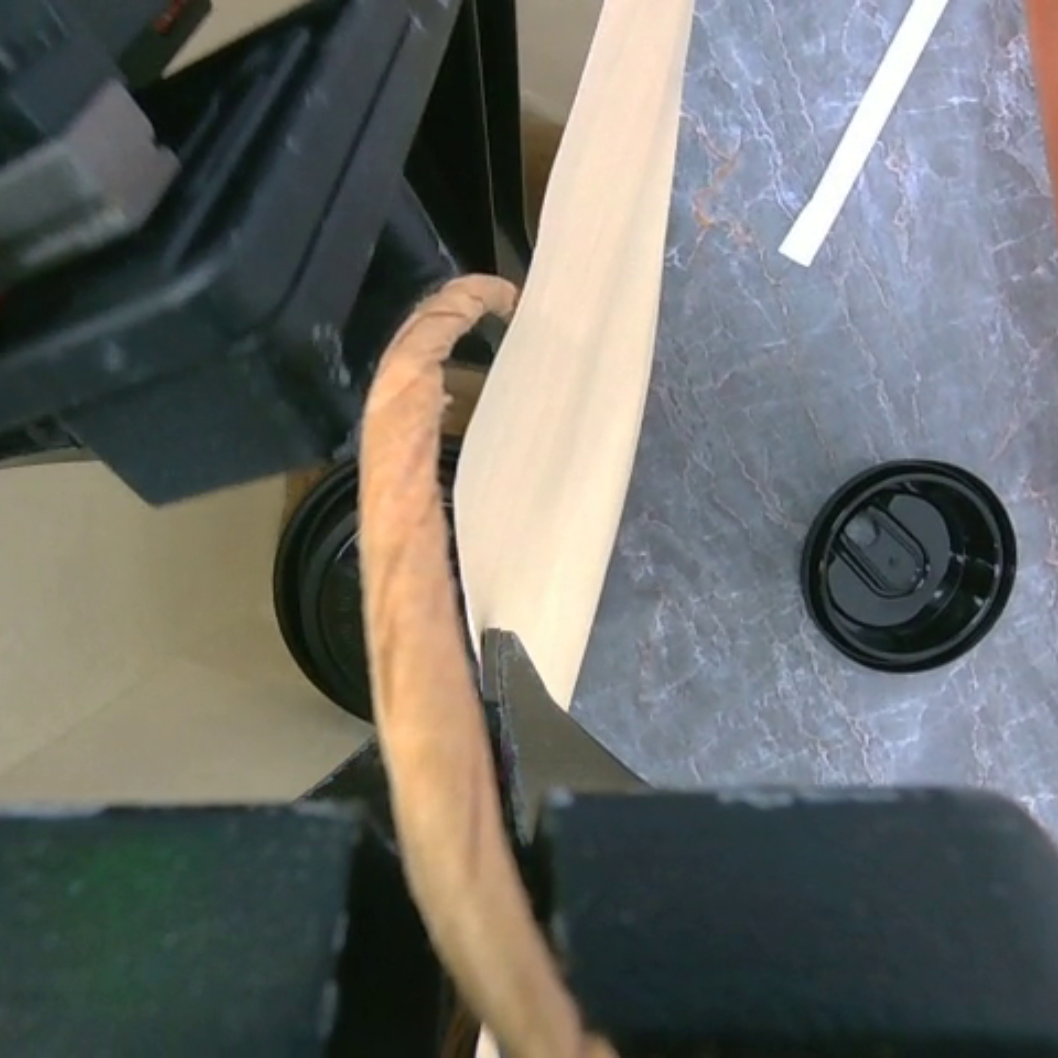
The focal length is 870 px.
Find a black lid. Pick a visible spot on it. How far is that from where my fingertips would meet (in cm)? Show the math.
Where the fingertips would meet: at (485, 651), depth ≈ 14.9 cm
Black lid: at (909, 549), depth ≈ 36.9 cm
Forward = object depth - fingertip depth = 36.9 - 14.9 = 22.0 cm
Right of the fingertips ≈ 18.0 cm
Down from the fingertips ≈ -1.3 cm
Total distance = sqrt(forward^2 + right^2 + down^2) = sqrt(22.0^2 + 18.0^2 + (-1.3)^2) = 28.5 cm
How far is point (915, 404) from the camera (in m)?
0.37
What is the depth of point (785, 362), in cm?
36.7
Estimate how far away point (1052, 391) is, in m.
0.37
